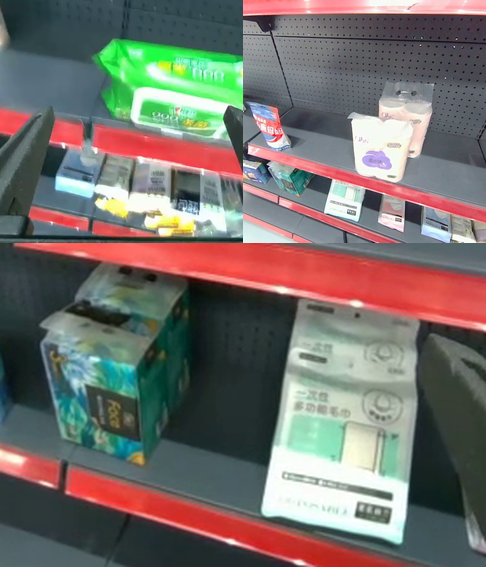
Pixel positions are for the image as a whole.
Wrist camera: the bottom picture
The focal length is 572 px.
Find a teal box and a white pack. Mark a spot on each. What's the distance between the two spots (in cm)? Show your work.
Teal box: at (115, 362), depth ≈ 65.8 cm
White pack: at (345, 419), depth ≈ 71.7 cm
Difference across the image ≈ 29.2 cm
Depth difference = 71.7 - 65.8 = 5.9 cm
Straight-line distance = sqrt(difference across the image^2 + depth difference^2) = sqrt(29.2^2 + 5.9^2) = 29.8 cm
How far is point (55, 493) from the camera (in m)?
1.117
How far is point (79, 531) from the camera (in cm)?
105.7
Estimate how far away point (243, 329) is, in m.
0.846
